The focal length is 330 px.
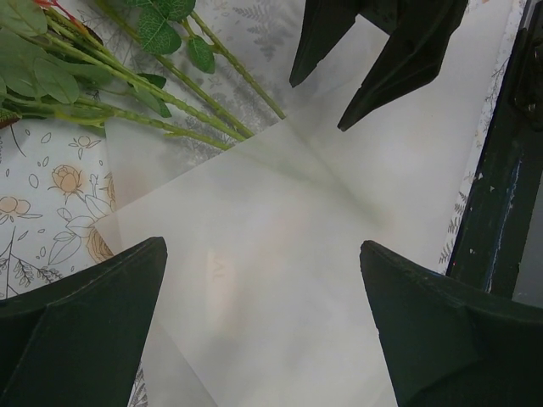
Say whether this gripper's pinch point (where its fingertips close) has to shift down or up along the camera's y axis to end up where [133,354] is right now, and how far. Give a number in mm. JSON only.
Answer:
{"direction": "down", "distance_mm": 34}

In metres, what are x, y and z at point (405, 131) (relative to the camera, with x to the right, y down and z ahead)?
(0.157, -0.084, 0.370)

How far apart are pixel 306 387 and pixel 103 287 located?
0.264m

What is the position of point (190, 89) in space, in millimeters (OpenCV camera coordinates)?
(-61, -96, 272)

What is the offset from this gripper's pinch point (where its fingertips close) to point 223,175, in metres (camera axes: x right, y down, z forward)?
(-0.033, -0.044, 0.130)

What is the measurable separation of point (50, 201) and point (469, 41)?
0.508 metres

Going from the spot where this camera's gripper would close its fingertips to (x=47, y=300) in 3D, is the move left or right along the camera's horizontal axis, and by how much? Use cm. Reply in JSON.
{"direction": "left", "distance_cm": 5.0}

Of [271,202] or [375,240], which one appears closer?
[271,202]

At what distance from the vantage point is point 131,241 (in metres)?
0.247

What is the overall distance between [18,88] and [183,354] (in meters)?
0.211

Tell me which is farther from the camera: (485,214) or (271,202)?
(485,214)

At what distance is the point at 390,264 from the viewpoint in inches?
4.52

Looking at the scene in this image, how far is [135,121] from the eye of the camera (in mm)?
251

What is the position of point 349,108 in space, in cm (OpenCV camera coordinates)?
(6.2, -7.3, 24.5)

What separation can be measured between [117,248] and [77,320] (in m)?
0.173

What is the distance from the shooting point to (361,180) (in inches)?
13.37

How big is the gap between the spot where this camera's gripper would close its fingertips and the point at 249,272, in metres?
0.140

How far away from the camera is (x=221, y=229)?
10.85 inches

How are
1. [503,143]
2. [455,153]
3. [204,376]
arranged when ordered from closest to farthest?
[204,376]
[455,153]
[503,143]

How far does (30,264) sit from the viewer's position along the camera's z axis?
0.220 meters

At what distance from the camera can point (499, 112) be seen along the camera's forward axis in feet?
1.471

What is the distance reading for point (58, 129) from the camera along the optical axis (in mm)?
231

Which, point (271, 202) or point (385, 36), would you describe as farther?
point (385, 36)

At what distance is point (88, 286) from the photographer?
89 millimetres

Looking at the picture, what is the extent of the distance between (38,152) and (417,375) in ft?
0.830

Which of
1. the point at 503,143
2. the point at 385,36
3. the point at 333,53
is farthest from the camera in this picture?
the point at 503,143

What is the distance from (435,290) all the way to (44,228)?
23.9 centimetres
